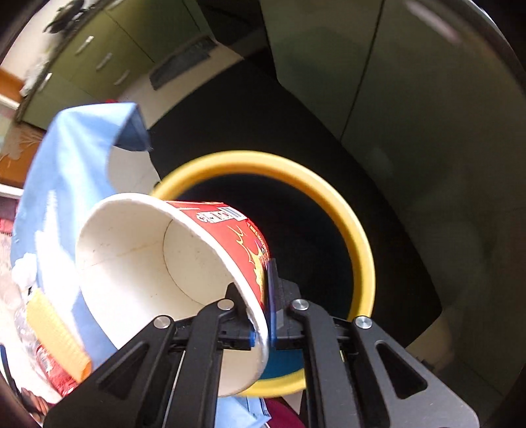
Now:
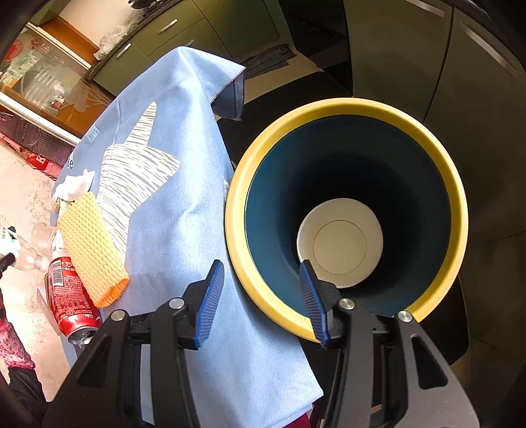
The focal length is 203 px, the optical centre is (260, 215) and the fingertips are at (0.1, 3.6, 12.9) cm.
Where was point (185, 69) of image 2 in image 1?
[65, 148]
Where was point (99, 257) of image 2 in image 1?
[65, 349]
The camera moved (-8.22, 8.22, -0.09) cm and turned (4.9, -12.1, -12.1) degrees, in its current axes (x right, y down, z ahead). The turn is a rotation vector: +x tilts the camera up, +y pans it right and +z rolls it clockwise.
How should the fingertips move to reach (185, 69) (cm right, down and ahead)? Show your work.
Match in image 1: (65, 148)
Lens distortion: noticeable, but triangulation still works here
Corrected for the turn = (65, 148) rotated by (-4.9, 12.1, 12.1) degrees = (151, 146)
Disparity in y = 146 - 69 = 77 px
Pixels from centre = 146 - 215 = -69 px
Depth = (focal length · move down - pixels from centre · move ahead) / disparity = (203 · 8.22 - (-69) · (-0.09)) / 77 = (1668.66 - 6.21) / 77 = 1662.45 / 77 = 21.6 cm
Right of the camera ≈ -10.6 cm
Down from the camera ≈ -20.5 cm
Offset = (right, down, depth) - fingertips = (-10.6, -20.5, 21.6) - (0.1, 3.6, 12.9) = (-10.7, -24.1, 8.7) cm
If I closed now, would that point be between the fingertips? no
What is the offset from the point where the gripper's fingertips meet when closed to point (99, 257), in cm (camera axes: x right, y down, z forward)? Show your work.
Match in image 1: (65, 349)
Lens distortion: too large to triangulate
Estimated depth ≈ 15.0 cm
Right of the camera ≈ -15.9 cm
Down from the camera ≈ 4.1 cm
Offset = (right, down, depth) - fingertips = (-15.9, 4.1, 15.0) - (0.1, 3.6, 12.9) = (-16.0, 0.5, 2.1) cm
If I closed now, would that point be between the fingertips? no
